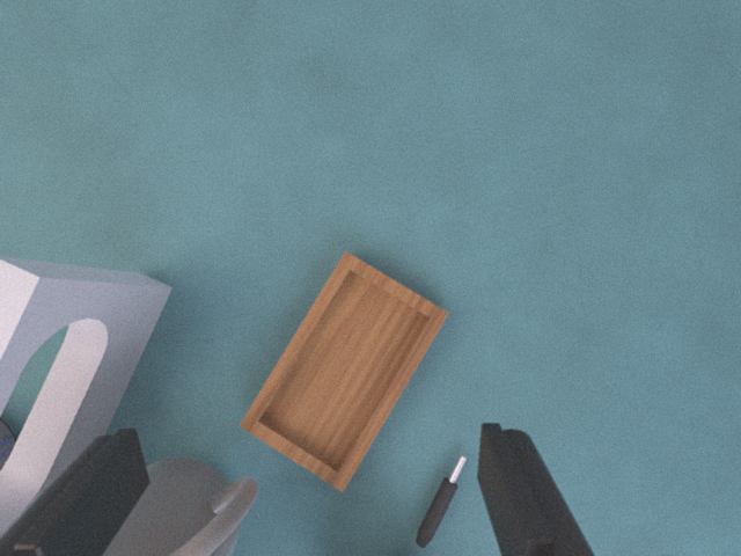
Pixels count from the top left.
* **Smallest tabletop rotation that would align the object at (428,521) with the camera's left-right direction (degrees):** 62
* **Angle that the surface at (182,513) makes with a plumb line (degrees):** 3
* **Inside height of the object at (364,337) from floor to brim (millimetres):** 8
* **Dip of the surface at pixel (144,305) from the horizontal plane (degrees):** 90
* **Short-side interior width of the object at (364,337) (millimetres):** 57
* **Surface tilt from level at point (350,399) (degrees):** 0
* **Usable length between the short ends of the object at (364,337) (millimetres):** 108
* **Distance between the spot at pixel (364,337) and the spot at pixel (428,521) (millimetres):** 118
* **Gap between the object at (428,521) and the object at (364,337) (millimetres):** 51
